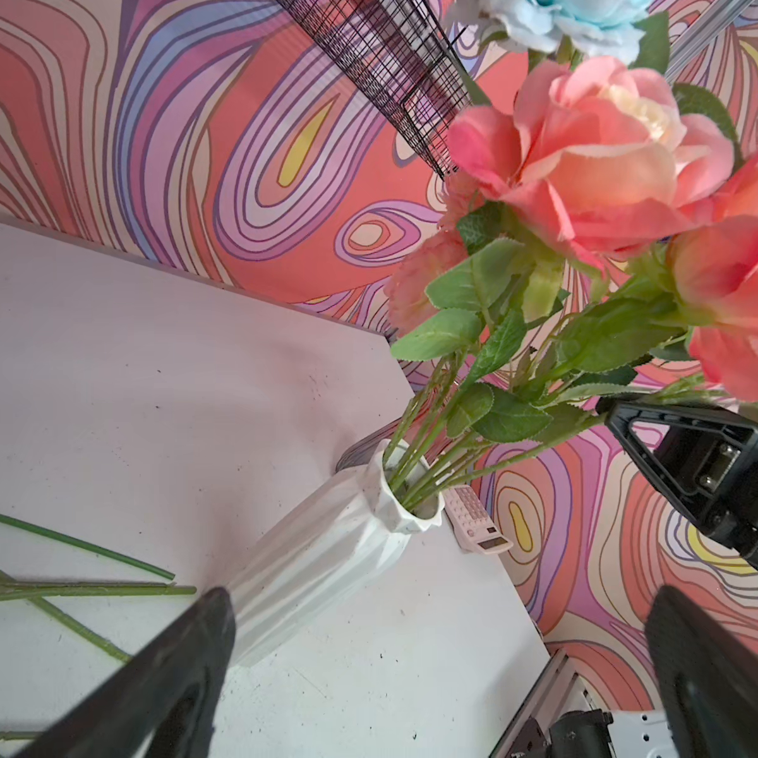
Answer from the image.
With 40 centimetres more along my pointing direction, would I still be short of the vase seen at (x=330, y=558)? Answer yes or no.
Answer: no
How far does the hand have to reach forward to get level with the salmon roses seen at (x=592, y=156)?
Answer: 8.1 centimetres
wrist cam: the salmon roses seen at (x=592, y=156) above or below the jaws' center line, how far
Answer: up by 8.5 centimetres
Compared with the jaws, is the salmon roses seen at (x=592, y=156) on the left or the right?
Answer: right
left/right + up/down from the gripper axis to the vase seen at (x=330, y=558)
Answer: left by 7.7 centimetres; down by 16.3 centimetres
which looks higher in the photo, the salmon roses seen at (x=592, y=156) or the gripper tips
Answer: the salmon roses seen at (x=592, y=156)
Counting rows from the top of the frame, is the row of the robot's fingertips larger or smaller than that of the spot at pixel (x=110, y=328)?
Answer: larger
